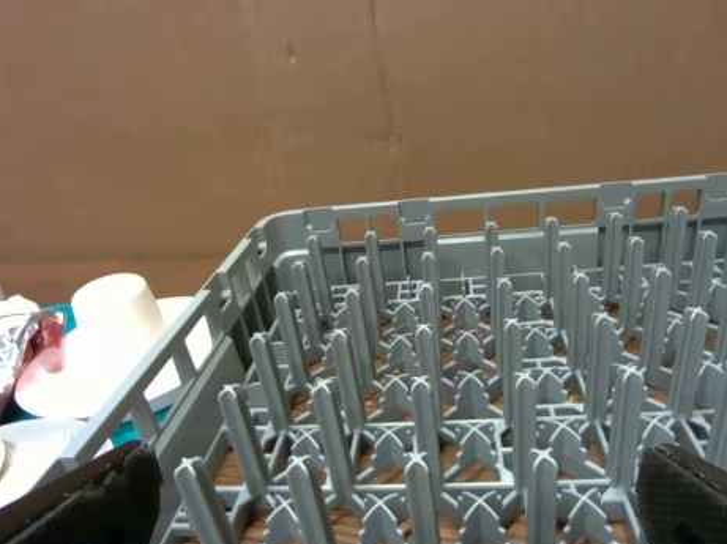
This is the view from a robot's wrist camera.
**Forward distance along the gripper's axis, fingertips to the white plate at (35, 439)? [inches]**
8.6

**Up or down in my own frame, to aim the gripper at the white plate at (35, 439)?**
down

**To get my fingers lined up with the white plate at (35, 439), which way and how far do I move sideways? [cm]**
left by 26.9

